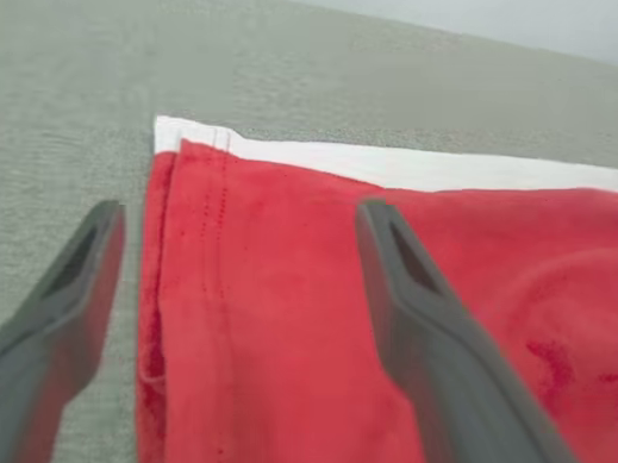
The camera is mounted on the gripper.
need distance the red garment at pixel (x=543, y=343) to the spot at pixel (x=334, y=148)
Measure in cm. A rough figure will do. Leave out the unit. 11
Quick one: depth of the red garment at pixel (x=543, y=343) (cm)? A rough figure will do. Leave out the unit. 19
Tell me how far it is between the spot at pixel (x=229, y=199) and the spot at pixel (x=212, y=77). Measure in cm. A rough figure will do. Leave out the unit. 9
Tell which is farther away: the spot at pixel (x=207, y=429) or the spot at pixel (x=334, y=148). spot at pixel (x=334, y=148)
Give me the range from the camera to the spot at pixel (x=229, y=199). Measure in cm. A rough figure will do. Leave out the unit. 20
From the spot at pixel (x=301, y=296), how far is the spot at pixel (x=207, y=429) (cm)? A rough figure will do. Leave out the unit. 6
